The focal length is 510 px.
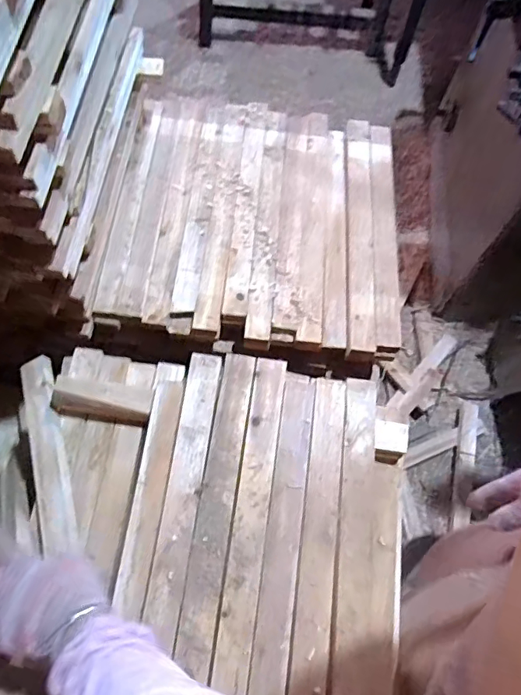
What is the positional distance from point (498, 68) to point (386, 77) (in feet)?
2.953

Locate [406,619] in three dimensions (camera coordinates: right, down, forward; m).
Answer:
(0.207, 0.387, 0.711)

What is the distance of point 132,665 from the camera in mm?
391

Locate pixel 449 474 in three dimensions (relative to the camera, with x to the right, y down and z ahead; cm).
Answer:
(47.6, 32.4, 129.6)

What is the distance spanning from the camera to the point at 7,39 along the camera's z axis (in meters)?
0.462

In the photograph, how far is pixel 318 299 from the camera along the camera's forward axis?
0.859 m

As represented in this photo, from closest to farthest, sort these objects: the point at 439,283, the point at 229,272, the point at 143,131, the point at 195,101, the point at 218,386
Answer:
the point at 218,386
the point at 229,272
the point at 143,131
the point at 439,283
the point at 195,101

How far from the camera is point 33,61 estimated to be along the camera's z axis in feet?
1.716

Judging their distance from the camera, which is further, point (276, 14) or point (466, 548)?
point (276, 14)

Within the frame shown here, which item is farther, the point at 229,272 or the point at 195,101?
the point at 195,101

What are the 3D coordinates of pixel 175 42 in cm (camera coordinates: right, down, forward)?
(-31.6, -111.7, 194.3)

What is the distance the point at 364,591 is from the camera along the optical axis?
58.8 cm

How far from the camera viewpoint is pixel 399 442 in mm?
707

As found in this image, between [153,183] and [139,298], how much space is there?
24.4cm

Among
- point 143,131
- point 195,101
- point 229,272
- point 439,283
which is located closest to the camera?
point 229,272

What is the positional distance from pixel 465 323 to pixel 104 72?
1103mm

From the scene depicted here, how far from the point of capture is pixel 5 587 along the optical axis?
1.616 ft

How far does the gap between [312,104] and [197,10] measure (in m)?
0.611

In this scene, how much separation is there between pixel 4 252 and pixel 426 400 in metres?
1.074

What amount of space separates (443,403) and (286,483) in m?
0.877

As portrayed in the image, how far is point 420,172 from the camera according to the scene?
167.0cm

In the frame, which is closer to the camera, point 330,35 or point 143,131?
point 143,131

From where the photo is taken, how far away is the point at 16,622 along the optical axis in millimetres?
474
